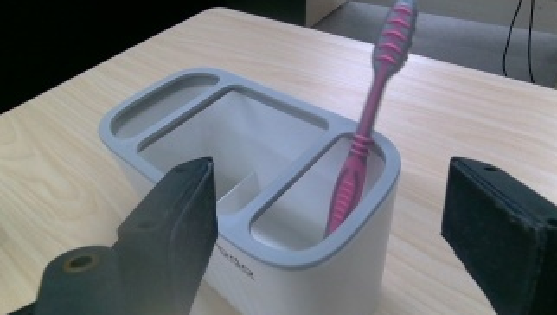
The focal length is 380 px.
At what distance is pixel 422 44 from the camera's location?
156.0 cm

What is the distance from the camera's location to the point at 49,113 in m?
0.438

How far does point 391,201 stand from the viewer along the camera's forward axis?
15.2 cm

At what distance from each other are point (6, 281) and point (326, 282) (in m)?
0.259

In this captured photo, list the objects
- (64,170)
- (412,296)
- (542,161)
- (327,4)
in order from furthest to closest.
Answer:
(327,4) > (64,170) > (542,161) > (412,296)

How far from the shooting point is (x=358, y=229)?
131 mm

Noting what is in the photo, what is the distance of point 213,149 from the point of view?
0.249 metres

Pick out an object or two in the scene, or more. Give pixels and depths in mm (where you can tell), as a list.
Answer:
- grey holder (260, 239)
- pink toothbrush (369, 116): 161 mm

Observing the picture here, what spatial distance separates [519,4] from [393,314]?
53.94 inches

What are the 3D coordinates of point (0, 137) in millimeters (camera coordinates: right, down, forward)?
(-297, -21, 416)

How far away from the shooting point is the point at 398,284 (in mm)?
230

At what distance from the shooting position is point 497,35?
1.340m

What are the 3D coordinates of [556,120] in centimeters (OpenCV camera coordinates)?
(24.3, -3.3, 31.6)

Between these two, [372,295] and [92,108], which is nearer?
[372,295]

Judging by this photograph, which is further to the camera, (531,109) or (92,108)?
(92,108)

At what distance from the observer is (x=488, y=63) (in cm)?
142.8

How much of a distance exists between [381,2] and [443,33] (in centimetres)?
28.1

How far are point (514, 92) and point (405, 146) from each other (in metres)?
0.134
